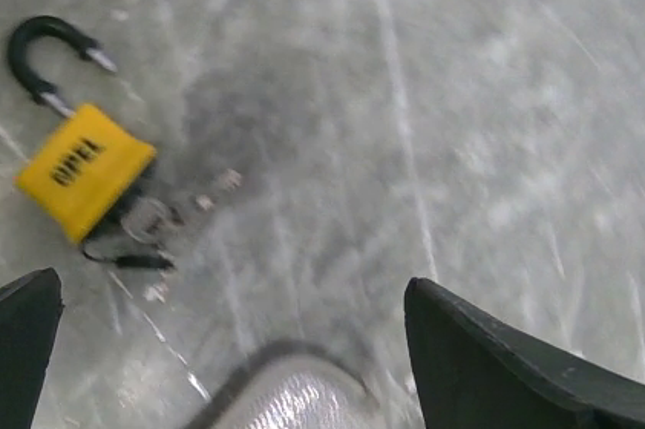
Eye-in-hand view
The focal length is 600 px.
<question>Tell me the sideways offset of the yellow padlock relative to the end effector. Answer in mm. Use signs: + is right.</question>
<answer>-58</answer>
<question>How far away along the pointing direction is the yellow padlock from the gripper fingertips? Answer in mm.</question>
<answer>81</answer>
